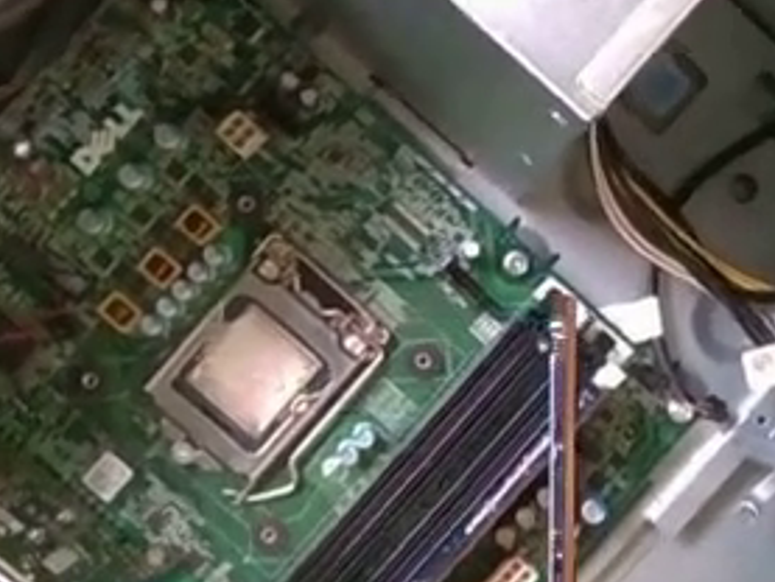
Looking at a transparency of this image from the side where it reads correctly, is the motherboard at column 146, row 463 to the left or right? left
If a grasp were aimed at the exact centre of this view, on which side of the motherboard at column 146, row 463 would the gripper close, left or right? right
